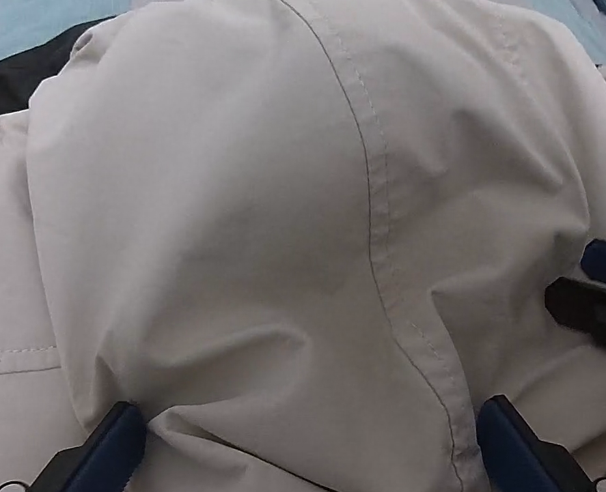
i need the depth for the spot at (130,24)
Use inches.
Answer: 5.1 in
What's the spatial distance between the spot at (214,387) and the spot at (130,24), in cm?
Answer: 12.8 cm
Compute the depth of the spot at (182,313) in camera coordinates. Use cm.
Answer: 9.7 cm
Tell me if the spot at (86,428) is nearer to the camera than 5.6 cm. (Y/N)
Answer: N
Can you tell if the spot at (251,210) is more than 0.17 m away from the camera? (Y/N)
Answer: N
